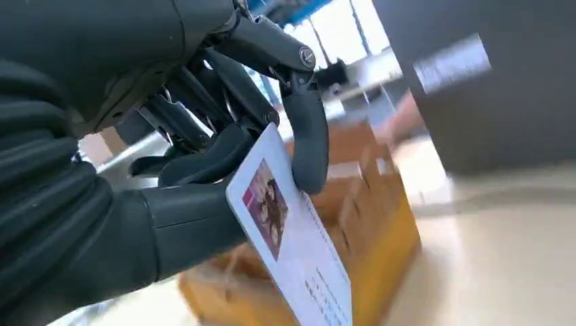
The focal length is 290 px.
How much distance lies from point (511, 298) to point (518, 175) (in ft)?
0.550

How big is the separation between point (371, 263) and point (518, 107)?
0.708ft

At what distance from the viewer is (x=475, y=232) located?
258 mm

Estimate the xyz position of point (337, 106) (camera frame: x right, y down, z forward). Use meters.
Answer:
(0.358, -0.467, 2.331)

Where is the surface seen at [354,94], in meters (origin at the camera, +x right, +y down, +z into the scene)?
(0.471, -0.544, 2.243)

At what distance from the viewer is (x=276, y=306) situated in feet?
0.628

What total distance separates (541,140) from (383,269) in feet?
0.704

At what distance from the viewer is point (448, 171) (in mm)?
350

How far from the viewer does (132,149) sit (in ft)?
2.770

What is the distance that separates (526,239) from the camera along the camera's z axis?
22.7cm

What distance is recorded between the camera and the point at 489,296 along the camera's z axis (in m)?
0.196

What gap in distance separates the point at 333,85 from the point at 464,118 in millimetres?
2224

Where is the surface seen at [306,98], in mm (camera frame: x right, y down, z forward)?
(6, -31, 137)

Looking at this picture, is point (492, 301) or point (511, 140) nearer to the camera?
point (492, 301)

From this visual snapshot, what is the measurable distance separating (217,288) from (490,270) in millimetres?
216

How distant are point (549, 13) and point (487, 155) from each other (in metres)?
0.141

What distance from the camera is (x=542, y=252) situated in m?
0.210

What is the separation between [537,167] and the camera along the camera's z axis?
11.79 inches

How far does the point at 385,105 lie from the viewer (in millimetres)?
2215

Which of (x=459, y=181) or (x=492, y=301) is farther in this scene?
(x=459, y=181)
